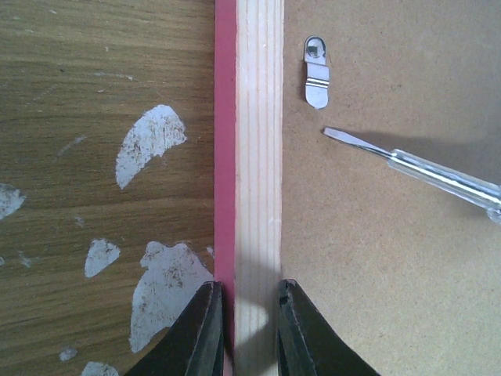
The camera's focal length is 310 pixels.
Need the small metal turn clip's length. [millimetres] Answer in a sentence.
At its longest, the small metal turn clip measures roughly 24 millimetres.
